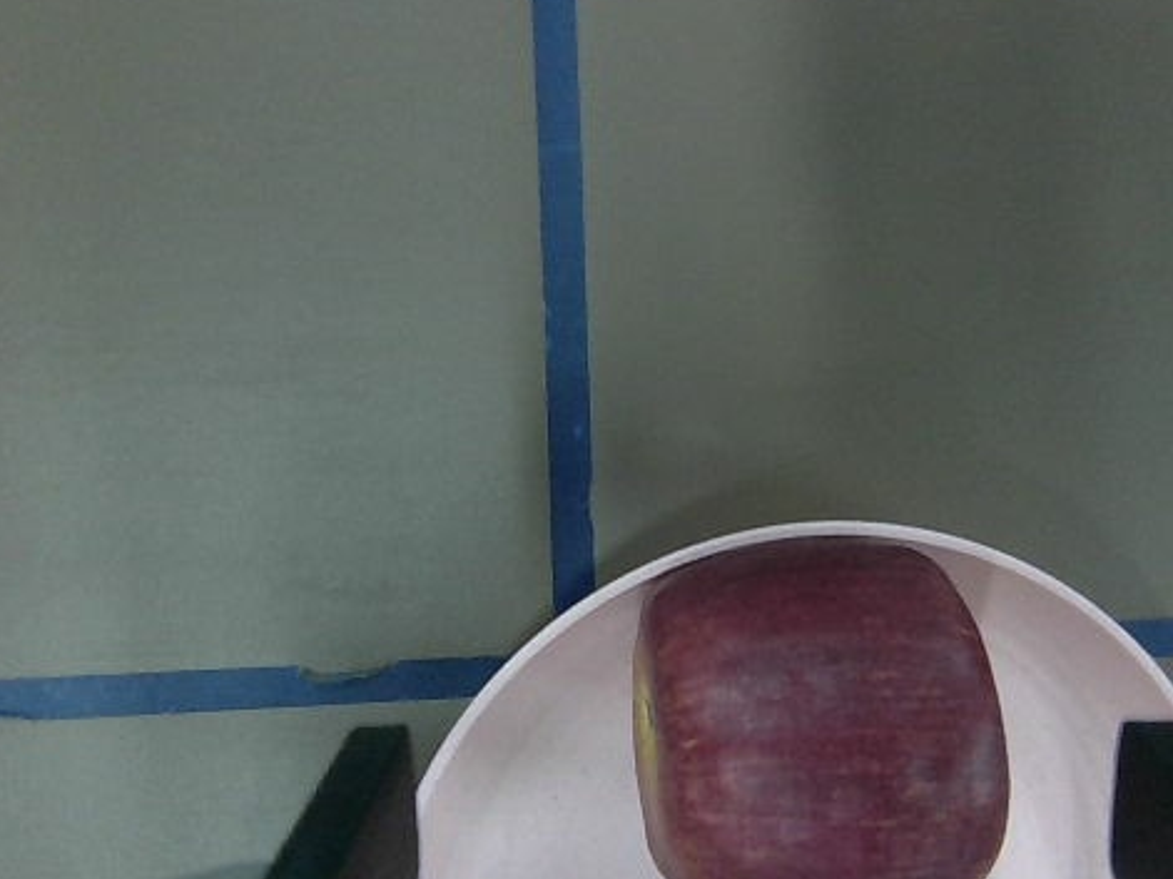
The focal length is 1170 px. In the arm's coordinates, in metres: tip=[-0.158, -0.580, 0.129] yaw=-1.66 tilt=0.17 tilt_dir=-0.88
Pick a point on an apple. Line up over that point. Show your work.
Apple: at (820, 740)
Spot straight below the gripper: (716, 669)
Gap right in the picture ~ 0.017 m
Gap up in the picture ~ -0.011 m
Picture right, in the arm's axes = (cos(yaw), sin(yaw)) = (cos(-1.66), sin(-1.66)) = (-0.089, -0.996)
Picture up, in the arm's axes = (-sin(yaw), cos(yaw)) = (0.996, -0.089)
Move = gap right * picture right + gap up * picture up = 0.017 * (-0.089, -0.996) + (-0.011) * (0.996, -0.089) = (-0.012, -0.016) m
Goal = tip + move = (-0.158, -0.580) + (-0.012, -0.016) = (-0.170, -0.596) m
Distance to move = sqrt((-0.012)**2 + (-0.016)**2) = 0.02000 m
Lined up before moving (within 0.02 m)? 0.02000 >= 0.02, so no
